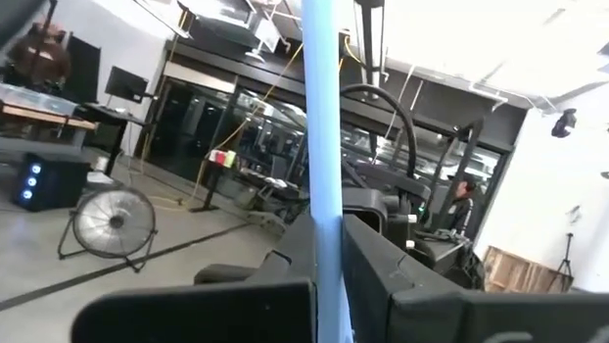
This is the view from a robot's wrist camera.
What's the range from the camera to point (106, 181), in feet? Reply in plain English.
Answer:
Point (106, 181) appears at a camera distance of 12 feet.
camera distance: point (26, 323) less than point (98, 291)? Return a boolean.
Answer:
True
how far away is point (580, 26) from the camera in this shot
[feet] Reply in plain English.
Answer:
The distance between the lens and point (580, 26) is 9 feet.
Find the depth of point (103, 40). [feet] Reply in plain English.
Answer:
The estimated depth of point (103, 40) from the camera is 14 feet.
Estimate the distance from the camera to point (484, 240). [feet] Reply in plain English.
Answer:
From the lens, point (484, 240) is about 14 feet away.
Estimate the camera's range to point (66, 269). [feet] Reply in plain English.
Answer:
In this image, the depth of point (66, 269) is roughly 7 feet.
